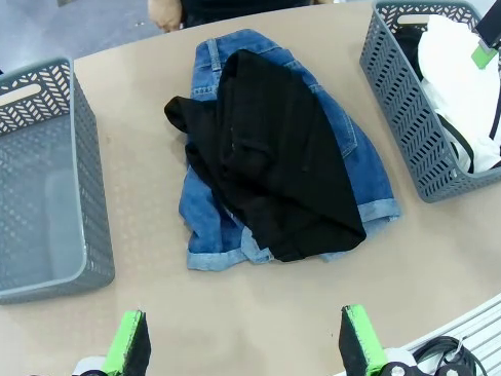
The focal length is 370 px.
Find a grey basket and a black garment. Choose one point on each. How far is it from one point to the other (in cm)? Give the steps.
Grey basket: at (428, 155), depth: about 45.0 cm
Black garment: at (262, 146), depth: about 42.8 cm
Offset in the image plane: about 22.8 cm
Depth offset = 45.0 - 42.8 = 2.2 cm
Straight-line distance = sqrt(offset in the image plane^2 + depth offset^2) = sqrt(22.8^2 + 2.2^2) = 22.9 cm
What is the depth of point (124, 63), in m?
0.587
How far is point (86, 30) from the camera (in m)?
1.743
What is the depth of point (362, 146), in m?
0.497
